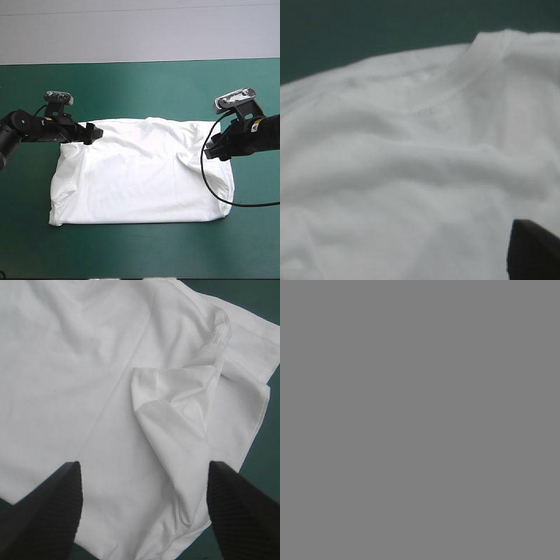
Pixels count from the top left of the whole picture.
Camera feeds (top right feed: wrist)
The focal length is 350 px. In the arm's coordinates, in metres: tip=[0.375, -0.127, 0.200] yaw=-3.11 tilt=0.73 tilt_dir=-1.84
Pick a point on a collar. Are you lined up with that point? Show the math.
Collar: pixel (464, 71)
Going straight down, the gripper lands at: (339, 259)
Offset right in the image: about 0.111 m
Offset up in the image: about 0.162 m
Image right, in the arm's axes = (cos(yaw), sin(yaw)) = (cos(-3.11), sin(-3.11)) = (-1.000, -0.032)
Image up, in the arm's axes = (-sin(yaw), cos(yaw)) = (0.032, -1.000)
Move = offset right * image right + offset up * image up = 0.111 * (-1.000, -0.032) + 0.162 * (0.032, -1.000) = (-0.106, -0.166) m
Target = tip + move = (0.375, -0.127) + (-0.106, -0.166) = (0.269, -0.293) m
Length of the move = sqrt((-0.106)^2 + (-0.166)^2) = 0.197 m
Lined up (within 0.02 m)? 0.197 >= 0.02, so no
